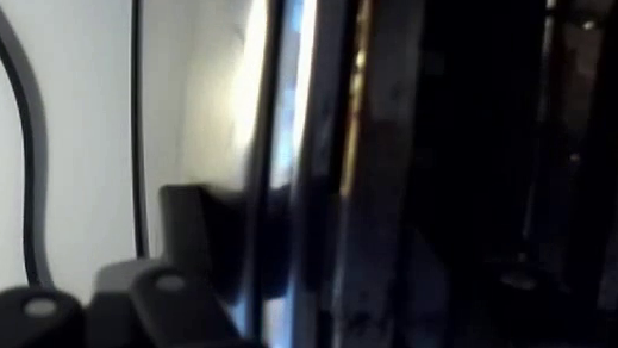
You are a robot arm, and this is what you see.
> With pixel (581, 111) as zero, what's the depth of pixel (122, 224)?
I'd say 0.190 meters.
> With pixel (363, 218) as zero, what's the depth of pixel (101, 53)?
I'd say 0.175 meters.
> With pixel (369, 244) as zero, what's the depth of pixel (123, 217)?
I'd say 0.203 meters.
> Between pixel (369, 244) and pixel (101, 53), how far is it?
Around 0.203 meters.
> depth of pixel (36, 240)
0.346 meters from the camera.
